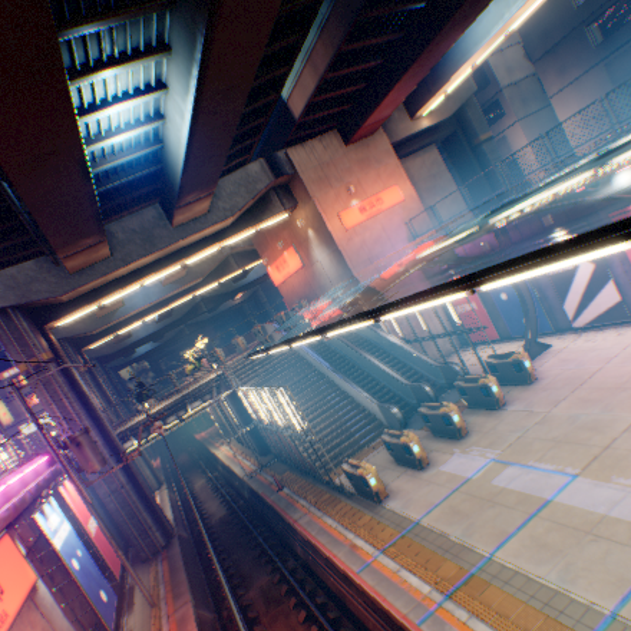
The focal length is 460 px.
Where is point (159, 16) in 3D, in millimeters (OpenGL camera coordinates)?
(-4041, 7663, -12498)

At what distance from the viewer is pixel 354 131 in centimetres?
2646

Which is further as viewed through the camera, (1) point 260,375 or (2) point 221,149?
(1) point 260,375

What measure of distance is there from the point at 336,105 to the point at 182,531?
25.0m

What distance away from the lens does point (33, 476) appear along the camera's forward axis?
1809 cm

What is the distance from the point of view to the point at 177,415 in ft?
93.9

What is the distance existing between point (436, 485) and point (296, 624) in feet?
20.2

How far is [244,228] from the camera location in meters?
26.8

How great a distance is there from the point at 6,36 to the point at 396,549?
47.0ft

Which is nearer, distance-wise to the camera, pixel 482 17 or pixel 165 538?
pixel 165 538

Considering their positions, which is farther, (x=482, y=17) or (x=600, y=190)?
(x=482, y=17)

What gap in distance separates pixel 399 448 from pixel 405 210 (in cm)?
1660

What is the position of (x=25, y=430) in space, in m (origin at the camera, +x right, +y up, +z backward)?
(-39.42, -15.79, -60.22)

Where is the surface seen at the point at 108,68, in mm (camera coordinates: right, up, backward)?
(-5495, 6477, -12628)

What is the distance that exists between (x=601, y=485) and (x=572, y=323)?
1178 centimetres

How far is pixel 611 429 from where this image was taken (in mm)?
12739

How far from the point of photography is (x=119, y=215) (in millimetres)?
22210

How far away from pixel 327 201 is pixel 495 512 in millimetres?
19491

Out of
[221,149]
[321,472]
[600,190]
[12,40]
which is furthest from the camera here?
[321,472]

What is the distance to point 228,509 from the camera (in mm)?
26149

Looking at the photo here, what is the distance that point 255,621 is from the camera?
572 inches

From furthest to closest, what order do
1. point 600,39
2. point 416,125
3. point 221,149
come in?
point 600,39, point 416,125, point 221,149

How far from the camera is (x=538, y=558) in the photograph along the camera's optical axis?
9578 millimetres
